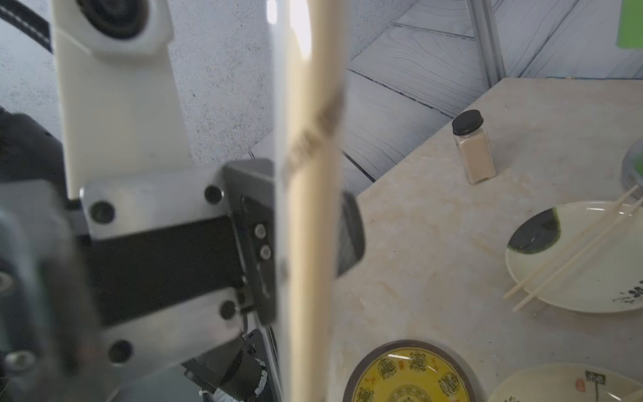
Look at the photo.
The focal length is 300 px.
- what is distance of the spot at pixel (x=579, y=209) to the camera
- 15.6 in.
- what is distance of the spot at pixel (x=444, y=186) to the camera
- 22.4 in.
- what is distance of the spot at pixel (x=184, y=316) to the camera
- 4.2 in.
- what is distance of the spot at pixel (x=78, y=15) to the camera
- 3.8 in.
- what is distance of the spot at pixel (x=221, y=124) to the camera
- 23.6 in.
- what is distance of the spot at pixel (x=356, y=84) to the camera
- 26.4 in.
